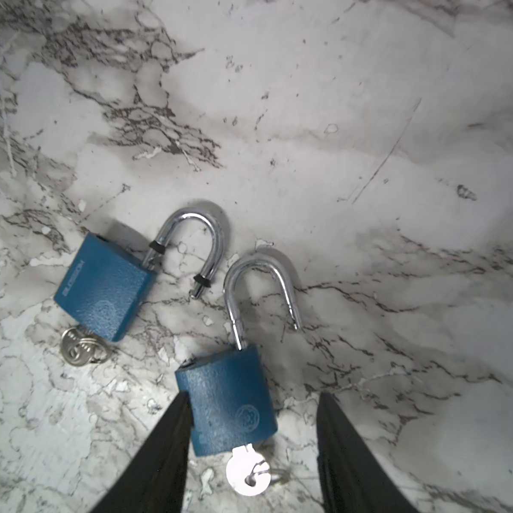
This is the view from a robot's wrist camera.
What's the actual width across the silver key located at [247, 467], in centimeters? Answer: 1.8 centimeters
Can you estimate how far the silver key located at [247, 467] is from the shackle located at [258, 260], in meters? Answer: 0.084 meters
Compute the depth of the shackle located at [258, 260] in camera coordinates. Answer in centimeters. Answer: 13.4 centimeters
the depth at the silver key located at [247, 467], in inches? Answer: 4.9 inches
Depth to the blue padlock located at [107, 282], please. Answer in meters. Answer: 0.130 meters
